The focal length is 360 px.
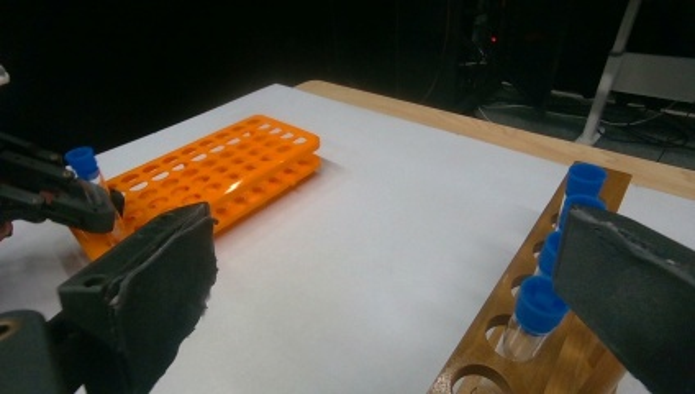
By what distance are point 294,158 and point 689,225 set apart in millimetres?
370

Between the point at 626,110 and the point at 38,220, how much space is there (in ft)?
7.347

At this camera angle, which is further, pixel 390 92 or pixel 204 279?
pixel 390 92

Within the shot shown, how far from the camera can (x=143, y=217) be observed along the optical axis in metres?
0.311

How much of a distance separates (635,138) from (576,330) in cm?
187.2

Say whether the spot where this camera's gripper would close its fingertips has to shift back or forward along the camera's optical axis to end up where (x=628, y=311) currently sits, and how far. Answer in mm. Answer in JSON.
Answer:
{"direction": "back", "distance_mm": 44}

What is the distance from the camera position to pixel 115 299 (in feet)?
0.184

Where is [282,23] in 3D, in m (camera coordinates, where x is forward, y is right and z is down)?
(1.446, -0.261, -0.702)

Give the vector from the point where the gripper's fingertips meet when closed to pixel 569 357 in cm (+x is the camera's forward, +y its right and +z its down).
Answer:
(3.3, 8.3, 6.0)

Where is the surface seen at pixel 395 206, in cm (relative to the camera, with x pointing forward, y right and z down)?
(37.0, 5.1, 1.0)

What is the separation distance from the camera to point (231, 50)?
1.280 metres

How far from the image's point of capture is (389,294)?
0.282 meters

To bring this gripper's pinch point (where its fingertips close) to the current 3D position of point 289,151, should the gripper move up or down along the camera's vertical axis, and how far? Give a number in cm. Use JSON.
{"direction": "up", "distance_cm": 5.4}

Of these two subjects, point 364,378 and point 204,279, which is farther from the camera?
point 364,378

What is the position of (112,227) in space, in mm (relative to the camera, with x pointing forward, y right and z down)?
(275, -183, 24)

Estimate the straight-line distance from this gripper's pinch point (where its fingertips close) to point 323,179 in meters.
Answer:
0.312

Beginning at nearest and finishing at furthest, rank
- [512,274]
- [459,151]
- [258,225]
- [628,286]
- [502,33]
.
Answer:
[628,286] → [512,274] → [258,225] → [459,151] → [502,33]

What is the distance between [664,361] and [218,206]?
324mm

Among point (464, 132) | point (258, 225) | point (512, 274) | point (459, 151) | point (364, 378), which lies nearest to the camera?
point (512, 274)

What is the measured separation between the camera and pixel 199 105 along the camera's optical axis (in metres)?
1.232

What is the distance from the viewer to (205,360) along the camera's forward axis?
0.820 feet

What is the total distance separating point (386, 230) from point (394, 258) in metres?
0.036

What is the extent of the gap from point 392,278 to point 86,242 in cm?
25.3

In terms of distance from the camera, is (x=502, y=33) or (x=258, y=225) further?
(x=502, y=33)

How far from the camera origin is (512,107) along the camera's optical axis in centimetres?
194.3

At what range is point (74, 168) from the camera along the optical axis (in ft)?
0.794

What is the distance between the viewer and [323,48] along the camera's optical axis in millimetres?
1683
